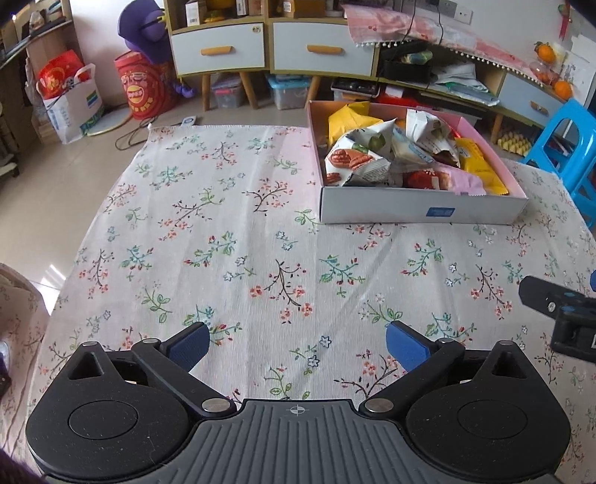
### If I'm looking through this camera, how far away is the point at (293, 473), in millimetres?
40 millimetres.

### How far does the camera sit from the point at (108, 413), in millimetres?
47 millimetres.

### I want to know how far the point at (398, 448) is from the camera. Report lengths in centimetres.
4.5 centimetres.

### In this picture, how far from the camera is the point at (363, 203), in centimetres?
24.5 centimetres.

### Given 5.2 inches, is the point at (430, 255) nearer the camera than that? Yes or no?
No.

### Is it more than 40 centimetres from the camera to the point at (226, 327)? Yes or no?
No.

